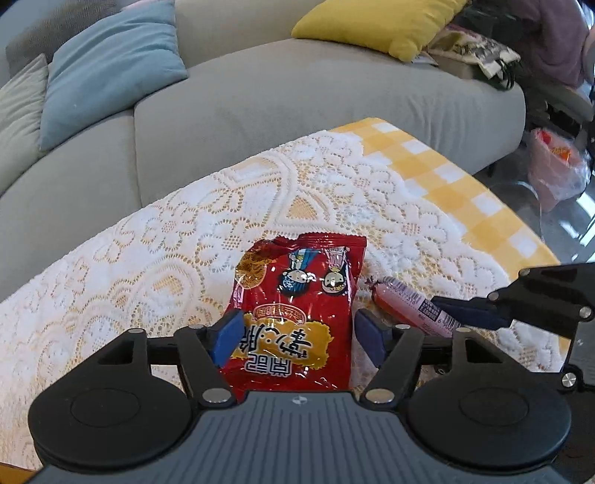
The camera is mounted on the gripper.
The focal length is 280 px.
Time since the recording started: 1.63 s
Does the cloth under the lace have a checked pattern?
Yes, it is checked.

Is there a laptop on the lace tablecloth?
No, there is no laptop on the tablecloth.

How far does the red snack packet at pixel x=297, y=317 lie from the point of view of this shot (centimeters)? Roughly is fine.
Approximately 15 centimeters

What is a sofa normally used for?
It is normally used for sitting or lounging on.

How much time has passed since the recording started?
1.63 s have passed since the recording started.

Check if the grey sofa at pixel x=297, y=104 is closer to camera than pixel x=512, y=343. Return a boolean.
False

